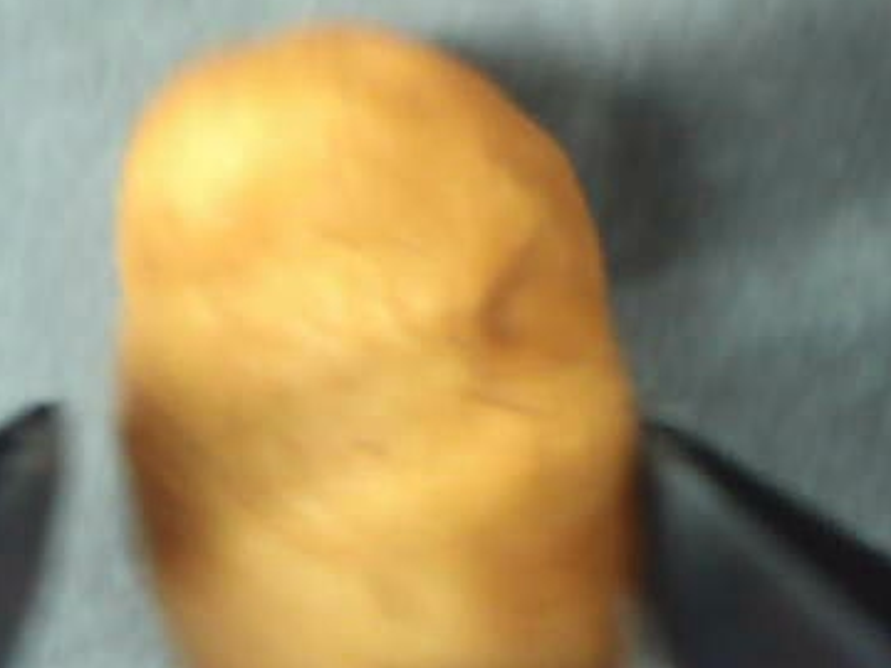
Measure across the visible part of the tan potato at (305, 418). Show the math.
Actual size ≈ 5.4 cm
Edge pixels: (125, 422), (632, 413)
Size in pixels = sqrt((632 - 125)^2 + (422 - 413)^2) = 507 px
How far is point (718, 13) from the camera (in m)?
0.15
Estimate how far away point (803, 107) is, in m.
0.15
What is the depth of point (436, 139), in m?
0.11
